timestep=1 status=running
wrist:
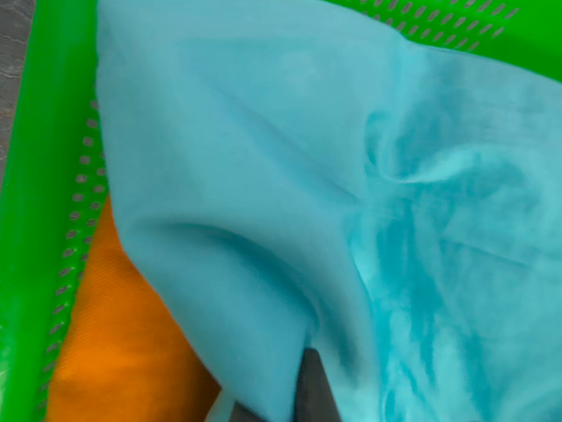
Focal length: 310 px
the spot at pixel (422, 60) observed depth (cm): 13.8
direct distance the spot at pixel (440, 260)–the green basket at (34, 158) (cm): 15.0
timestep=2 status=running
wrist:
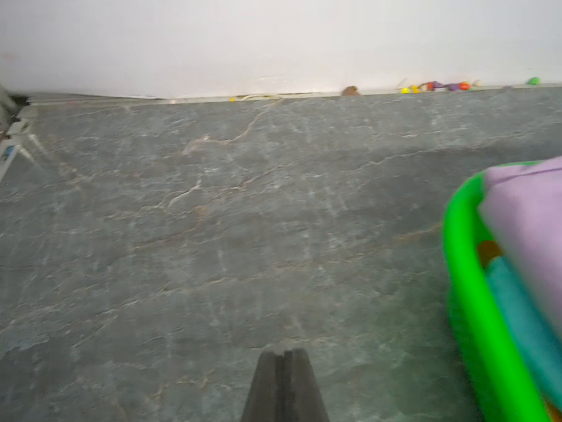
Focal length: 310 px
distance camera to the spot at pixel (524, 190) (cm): 16.0
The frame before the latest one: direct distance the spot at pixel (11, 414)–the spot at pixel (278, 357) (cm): 11.3
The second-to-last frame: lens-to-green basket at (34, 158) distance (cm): 10.6
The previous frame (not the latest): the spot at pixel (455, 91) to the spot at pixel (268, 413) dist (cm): 13.1
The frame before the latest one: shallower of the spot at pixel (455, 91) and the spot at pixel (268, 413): spot at pixel (268, 413)
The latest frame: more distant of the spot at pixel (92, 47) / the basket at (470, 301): spot at pixel (92, 47)
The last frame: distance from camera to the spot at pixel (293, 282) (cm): 26.6
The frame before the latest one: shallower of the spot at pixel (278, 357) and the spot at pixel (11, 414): spot at pixel (278, 357)
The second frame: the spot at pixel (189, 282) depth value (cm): 26.6
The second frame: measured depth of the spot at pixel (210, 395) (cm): 22.4
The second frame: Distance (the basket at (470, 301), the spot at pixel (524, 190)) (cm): 5.9
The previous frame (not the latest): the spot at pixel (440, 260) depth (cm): 11.7
